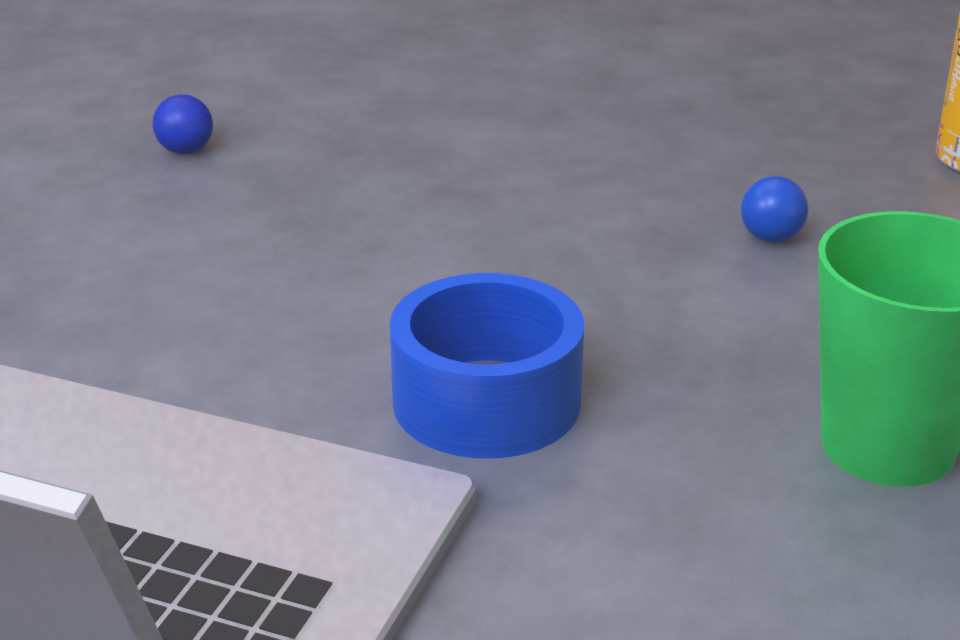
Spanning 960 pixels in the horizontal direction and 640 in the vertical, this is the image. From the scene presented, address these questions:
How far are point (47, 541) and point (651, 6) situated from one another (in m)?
0.955

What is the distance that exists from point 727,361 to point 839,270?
4.07 inches

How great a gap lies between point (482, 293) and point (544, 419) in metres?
0.086

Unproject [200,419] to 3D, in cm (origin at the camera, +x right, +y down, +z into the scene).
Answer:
(-13.6, 4.8, 72.7)

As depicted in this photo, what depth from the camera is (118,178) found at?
97.6 centimetres

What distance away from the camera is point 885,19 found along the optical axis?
4.006ft

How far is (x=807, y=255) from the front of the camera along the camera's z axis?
0.889 metres

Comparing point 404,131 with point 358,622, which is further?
point 404,131

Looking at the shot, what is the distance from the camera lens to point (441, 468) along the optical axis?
714 mm

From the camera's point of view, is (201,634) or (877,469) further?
(877,469)

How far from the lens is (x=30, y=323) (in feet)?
2.706

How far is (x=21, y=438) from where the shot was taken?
71.4 centimetres

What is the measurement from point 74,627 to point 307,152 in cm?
62.3

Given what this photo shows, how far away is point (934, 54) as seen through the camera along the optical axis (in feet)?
3.795

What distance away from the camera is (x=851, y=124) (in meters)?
1.047

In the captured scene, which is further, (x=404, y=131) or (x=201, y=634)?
(x=404, y=131)

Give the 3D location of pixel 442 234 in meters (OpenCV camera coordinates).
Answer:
(-0.023, -0.052, 0.911)

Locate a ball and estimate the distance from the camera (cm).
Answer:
(182, 124), 98.1 cm
